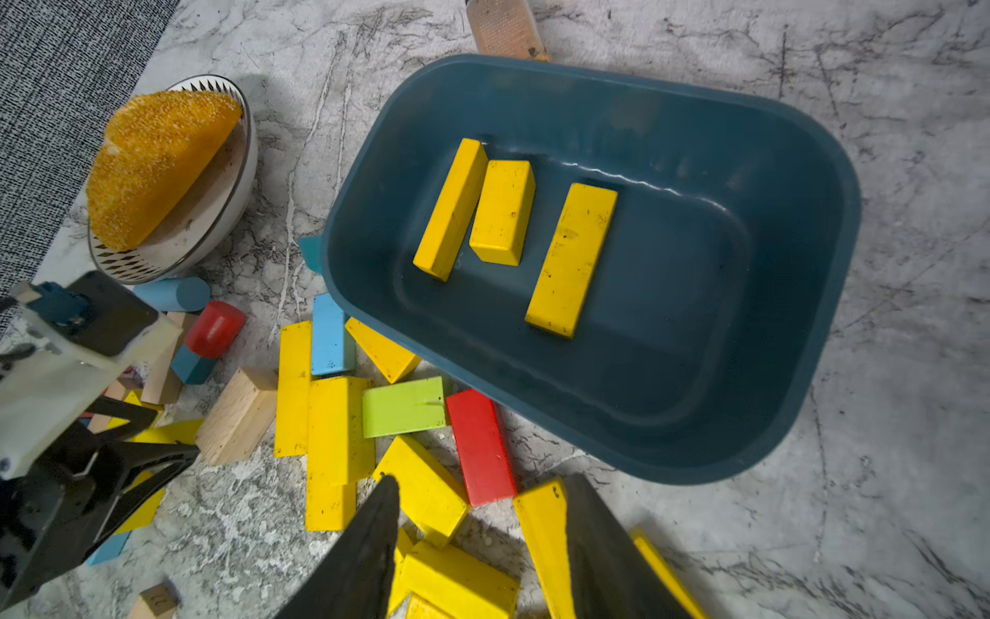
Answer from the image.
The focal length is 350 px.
The along-axis distance from the fingertips to the dark teal tray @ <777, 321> works out to 0.072 m.
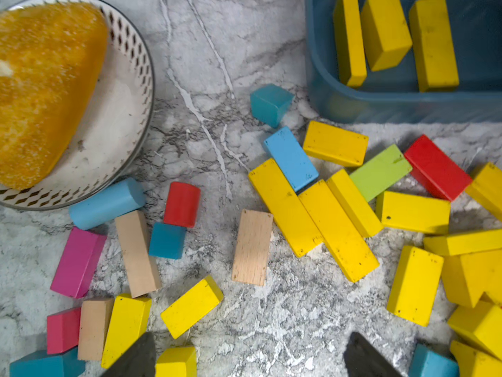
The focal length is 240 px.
The along-axis distance from the fingertips to the short yellow cube @ <173, 374> works out to 0.054 m.
